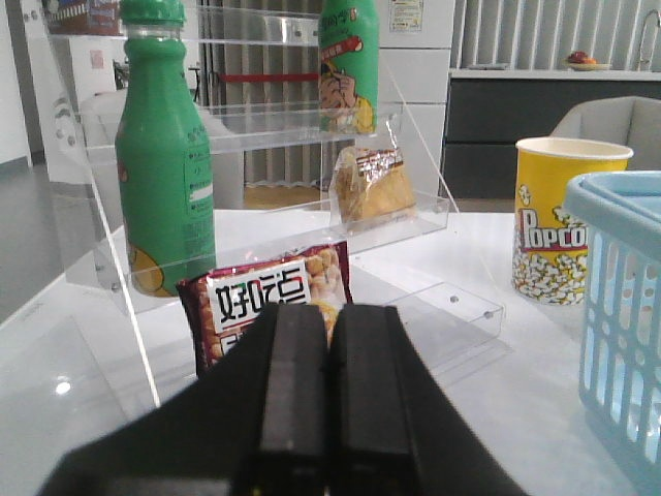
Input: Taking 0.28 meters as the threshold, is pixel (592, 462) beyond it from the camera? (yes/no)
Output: yes
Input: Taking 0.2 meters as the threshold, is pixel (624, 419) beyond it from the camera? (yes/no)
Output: yes
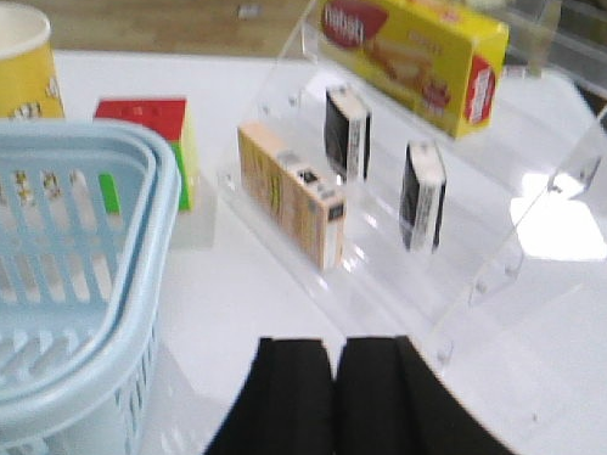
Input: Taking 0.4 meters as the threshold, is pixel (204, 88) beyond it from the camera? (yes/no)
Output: yes
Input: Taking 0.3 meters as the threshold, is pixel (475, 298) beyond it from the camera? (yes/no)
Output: yes
